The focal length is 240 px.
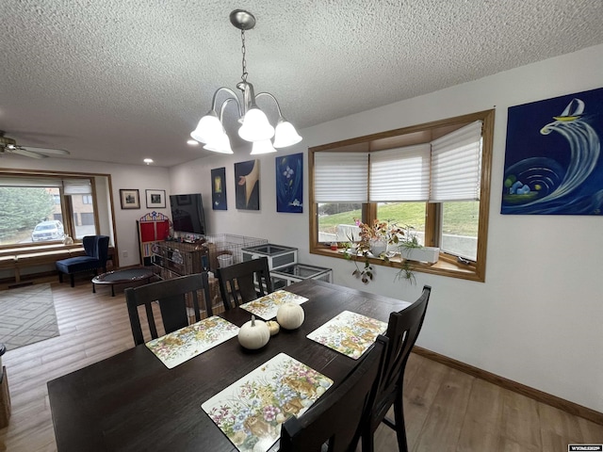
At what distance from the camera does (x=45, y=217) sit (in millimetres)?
4793

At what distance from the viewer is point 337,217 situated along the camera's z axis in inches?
119

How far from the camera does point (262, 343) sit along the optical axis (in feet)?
3.60

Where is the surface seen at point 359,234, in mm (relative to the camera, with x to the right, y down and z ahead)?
(651, 101, 2695)

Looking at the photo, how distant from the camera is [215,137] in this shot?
3.91 ft

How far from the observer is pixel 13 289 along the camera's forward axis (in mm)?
4102

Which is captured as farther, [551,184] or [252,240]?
[252,240]

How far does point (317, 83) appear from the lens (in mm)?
1855

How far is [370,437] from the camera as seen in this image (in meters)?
1.04

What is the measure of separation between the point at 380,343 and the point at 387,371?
394mm

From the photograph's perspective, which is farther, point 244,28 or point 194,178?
point 194,178

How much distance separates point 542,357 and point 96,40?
3.46m

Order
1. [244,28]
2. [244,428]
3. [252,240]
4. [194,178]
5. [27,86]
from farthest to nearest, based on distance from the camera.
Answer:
[194,178] > [252,240] > [27,86] > [244,28] > [244,428]

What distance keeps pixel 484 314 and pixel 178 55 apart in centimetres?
284

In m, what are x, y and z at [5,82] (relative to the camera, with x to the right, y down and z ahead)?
(-2.12, -1.03, 1.72)

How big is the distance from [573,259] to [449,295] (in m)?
0.80

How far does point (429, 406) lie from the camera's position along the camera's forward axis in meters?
1.70

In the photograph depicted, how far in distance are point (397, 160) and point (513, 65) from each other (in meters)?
1.09

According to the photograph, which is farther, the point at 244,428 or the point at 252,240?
the point at 252,240

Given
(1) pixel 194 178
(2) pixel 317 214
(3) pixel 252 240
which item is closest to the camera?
(2) pixel 317 214

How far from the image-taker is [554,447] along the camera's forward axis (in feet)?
4.63

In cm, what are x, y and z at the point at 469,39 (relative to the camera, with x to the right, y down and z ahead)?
(96, -106, 137)

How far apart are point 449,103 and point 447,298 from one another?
5.35 ft
